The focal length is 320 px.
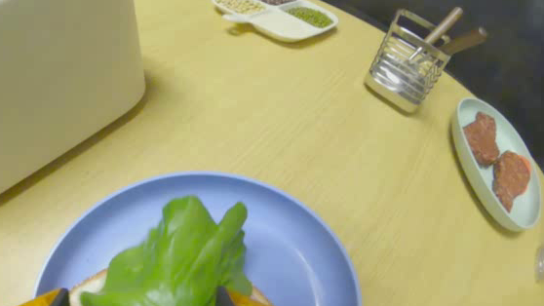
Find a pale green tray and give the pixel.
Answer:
(526,201)

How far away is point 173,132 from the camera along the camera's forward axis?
0.28 meters

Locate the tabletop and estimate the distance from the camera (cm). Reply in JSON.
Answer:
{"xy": [259, 113], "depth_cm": 31.7}

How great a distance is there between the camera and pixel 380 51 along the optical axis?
1.143 ft

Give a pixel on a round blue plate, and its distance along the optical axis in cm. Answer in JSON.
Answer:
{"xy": [298, 249], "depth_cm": 21.7}

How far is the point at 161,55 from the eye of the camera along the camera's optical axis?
1.137 ft

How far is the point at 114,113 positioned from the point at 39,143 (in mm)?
73

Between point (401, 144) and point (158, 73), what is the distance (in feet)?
0.92

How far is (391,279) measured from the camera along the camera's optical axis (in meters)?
0.24

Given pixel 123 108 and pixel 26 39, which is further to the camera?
pixel 123 108

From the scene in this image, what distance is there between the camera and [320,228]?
0.21 metres

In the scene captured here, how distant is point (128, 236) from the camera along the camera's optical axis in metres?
0.19

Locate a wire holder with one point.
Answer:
[405,71]

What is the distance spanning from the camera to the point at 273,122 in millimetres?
314

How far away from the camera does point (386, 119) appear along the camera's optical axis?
0.36m

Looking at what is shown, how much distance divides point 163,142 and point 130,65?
0.08m

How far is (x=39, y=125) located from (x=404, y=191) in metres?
0.32

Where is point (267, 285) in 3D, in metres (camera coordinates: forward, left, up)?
(0.200, -0.003, -0.100)

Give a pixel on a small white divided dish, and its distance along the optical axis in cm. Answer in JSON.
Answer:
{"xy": [276, 12], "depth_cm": 43.5}

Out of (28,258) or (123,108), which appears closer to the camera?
(28,258)

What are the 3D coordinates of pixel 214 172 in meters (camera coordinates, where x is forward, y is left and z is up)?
(0.211, 0.038, -0.015)

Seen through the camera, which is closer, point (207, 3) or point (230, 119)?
point (230, 119)
